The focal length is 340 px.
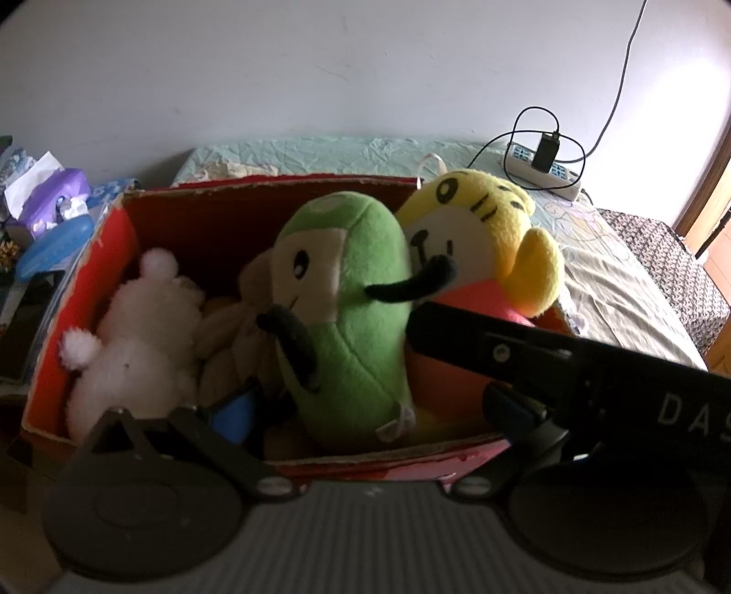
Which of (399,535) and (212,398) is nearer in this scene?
(399,535)

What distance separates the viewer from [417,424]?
143 millimetres

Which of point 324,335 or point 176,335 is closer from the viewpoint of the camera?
point 324,335

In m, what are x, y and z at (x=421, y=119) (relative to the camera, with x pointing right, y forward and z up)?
(0.086, 0.577, 0.351)

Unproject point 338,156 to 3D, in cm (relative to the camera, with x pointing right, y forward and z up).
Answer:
(-6.2, 51.9, 24.2)

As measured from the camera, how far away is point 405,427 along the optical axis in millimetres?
131

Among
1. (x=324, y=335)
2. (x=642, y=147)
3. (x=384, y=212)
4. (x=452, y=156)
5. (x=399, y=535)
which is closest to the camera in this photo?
(x=399, y=535)

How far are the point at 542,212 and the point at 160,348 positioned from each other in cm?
54.1

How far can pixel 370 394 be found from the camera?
0.427 ft

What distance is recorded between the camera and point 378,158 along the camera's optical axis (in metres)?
0.529

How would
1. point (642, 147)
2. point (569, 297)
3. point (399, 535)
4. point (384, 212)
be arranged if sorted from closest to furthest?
point (399, 535) < point (384, 212) < point (569, 297) < point (642, 147)

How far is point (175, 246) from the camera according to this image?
231 mm

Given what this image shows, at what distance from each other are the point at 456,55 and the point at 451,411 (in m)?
0.606

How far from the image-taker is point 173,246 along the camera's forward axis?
23.0cm

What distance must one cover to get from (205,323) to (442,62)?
58.2 centimetres

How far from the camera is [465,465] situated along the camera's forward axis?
0.134 meters

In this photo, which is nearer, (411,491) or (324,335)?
(411,491)

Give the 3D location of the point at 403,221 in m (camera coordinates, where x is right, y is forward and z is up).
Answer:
(0.017, 0.209, 0.051)

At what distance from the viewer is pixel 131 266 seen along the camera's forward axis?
210mm

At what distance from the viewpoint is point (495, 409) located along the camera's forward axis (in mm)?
117

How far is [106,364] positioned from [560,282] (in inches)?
9.43

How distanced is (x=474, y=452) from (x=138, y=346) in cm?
17.1

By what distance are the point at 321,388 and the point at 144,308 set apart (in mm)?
121
